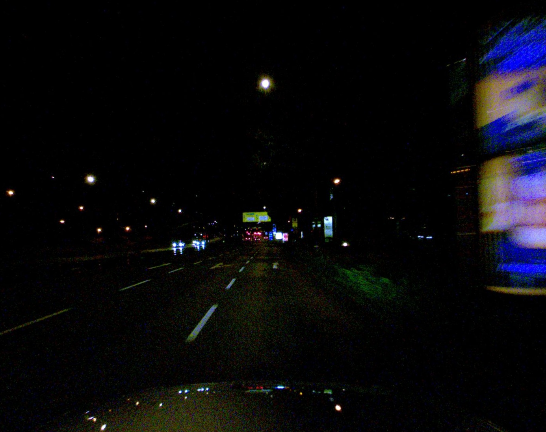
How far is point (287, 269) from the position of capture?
18.7 m

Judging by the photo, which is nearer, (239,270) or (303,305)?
(303,305)

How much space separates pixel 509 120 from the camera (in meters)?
4.96

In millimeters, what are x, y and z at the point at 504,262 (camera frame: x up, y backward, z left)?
(-585, -4906, -2911)

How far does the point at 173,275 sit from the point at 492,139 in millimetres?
13660

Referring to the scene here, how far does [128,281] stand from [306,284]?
21.1 feet

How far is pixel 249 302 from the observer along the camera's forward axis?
8991 mm

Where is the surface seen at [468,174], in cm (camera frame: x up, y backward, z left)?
(55, -533, -265)

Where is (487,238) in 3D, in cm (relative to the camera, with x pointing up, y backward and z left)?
(-29, -508, -278)

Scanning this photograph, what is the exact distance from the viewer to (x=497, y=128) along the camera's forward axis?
5029 mm

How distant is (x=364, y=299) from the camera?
8697mm

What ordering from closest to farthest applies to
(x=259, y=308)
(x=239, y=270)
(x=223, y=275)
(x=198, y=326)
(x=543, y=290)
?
(x=543, y=290) → (x=198, y=326) → (x=259, y=308) → (x=223, y=275) → (x=239, y=270)

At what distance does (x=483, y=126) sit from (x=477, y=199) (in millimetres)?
933

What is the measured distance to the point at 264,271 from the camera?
17.6 metres

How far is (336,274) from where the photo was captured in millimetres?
13828

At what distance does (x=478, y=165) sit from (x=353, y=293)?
16.8 feet

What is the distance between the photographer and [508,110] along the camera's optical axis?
4973 millimetres

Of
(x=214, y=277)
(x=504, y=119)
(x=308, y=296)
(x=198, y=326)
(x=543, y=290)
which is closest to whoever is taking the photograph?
(x=543, y=290)

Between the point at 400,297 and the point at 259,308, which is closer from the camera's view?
the point at 400,297

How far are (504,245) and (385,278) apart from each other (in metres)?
4.24

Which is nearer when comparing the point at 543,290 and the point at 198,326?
the point at 543,290

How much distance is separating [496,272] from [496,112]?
79.8 inches

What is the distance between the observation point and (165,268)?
64.0ft
